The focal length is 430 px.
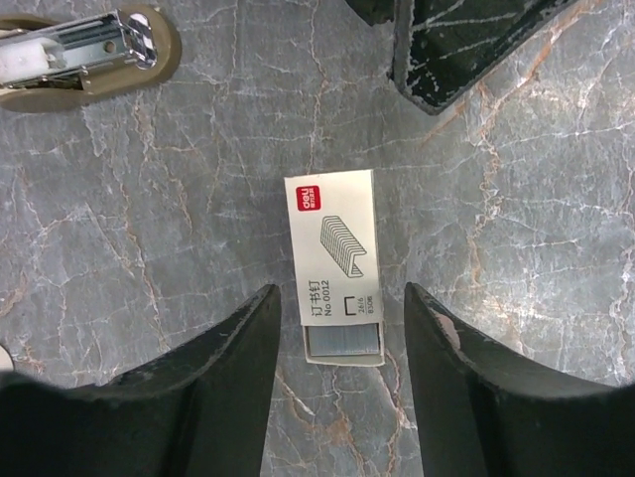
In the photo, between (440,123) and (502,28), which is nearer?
(502,28)

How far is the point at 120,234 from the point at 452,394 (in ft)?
0.501

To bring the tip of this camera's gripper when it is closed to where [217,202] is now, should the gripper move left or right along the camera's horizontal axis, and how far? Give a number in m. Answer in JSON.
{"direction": "left", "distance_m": 0.047}

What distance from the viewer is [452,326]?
0.101m

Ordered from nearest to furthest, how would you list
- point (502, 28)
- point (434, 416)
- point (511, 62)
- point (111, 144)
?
1. point (502, 28)
2. point (434, 416)
3. point (511, 62)
4. point (111, 144)

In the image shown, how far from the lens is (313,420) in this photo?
0.180m

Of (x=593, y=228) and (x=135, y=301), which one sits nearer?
(x=593, y=228)

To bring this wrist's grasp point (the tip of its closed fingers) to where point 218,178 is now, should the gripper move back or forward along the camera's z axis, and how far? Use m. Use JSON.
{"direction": "forward", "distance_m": 0.022}

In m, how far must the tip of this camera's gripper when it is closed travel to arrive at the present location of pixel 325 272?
0.009

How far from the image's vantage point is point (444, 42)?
0.075m

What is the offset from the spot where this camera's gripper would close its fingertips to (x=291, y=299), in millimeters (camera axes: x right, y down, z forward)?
(-18, 5, 25)

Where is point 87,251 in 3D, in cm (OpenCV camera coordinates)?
(-9.7, 0.6, 18.7)

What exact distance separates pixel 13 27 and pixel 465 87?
0.520 ft

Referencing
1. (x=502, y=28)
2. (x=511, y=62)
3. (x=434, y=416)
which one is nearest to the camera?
(x=502, y=28)

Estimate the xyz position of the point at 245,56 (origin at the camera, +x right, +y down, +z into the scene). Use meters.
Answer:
(-0.027, -0.068, 0.162)

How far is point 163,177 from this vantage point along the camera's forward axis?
0.176 m

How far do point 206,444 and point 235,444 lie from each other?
0.019m

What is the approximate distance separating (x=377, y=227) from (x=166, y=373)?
0.102m

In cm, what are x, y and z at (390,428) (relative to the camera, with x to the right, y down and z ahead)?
(3.0, 7.8, 17.4)

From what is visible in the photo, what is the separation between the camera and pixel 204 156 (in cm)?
17.1

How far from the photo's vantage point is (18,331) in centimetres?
20.1

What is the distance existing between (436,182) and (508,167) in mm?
26

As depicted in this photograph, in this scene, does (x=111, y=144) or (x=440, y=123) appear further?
(x=111, y=144)

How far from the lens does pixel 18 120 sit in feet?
0.603

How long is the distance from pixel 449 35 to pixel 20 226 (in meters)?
0.193

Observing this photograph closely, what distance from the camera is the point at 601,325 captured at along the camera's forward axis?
152 mm

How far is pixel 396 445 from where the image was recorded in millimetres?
175
